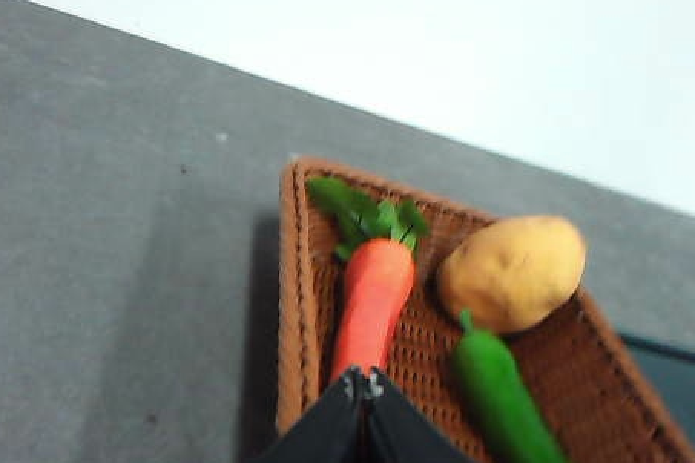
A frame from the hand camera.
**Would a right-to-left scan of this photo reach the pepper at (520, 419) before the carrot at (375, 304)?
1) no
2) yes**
2

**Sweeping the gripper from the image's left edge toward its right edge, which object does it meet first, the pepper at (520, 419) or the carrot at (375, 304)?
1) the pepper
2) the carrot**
2

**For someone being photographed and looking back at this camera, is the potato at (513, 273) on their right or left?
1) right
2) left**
2

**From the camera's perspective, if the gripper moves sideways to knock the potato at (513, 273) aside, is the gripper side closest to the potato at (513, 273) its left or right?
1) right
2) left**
1

